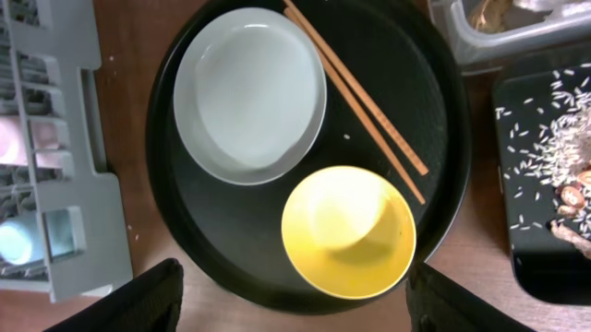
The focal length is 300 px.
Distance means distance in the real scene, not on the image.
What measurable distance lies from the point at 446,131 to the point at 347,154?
0.093m

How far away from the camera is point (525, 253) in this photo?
10.12 inches

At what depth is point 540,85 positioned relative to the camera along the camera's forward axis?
0.800ft

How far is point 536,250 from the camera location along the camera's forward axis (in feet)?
0.833

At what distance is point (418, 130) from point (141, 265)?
0.410m

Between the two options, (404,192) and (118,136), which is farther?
(118,136)

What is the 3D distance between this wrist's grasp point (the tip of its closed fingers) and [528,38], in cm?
18.3

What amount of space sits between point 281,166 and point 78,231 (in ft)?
0.929

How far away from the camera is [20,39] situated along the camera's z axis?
1.131ft

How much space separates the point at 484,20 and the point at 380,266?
22.6 cm

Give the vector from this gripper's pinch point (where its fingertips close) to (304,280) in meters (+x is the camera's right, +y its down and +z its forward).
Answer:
(0.013, 0.094, 0.241)

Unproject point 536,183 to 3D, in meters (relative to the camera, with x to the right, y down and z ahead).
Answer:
(0.205, 0.015, 0.250)

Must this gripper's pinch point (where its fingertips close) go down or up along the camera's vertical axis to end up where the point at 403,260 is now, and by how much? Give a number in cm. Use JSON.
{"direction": "down", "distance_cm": 4.7}

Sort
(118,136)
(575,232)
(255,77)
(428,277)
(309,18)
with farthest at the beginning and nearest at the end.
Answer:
(118,136), (255,77), (309,18), (575,232), (428,277)

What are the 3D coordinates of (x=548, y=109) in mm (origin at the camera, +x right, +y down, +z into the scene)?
(209, -46, 243)

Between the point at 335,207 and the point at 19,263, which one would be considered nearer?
the point at 335,207

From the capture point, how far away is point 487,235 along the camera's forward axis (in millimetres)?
270

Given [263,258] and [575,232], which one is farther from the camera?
[263,258]

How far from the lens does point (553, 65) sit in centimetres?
23.7

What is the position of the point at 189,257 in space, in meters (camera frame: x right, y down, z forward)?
(-0.138, 0.123, 0.399)

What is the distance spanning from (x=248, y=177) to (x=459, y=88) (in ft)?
0.733

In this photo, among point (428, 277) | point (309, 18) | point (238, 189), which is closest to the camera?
point (428, 277)

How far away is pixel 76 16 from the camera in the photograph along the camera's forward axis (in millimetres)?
402

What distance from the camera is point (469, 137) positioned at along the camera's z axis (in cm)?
25.3

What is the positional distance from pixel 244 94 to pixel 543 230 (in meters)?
0.314

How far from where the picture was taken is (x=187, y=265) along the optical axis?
1.316 ft

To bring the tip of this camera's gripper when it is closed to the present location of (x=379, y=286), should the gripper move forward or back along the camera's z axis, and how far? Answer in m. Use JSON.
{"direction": "forward", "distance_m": 0.167}
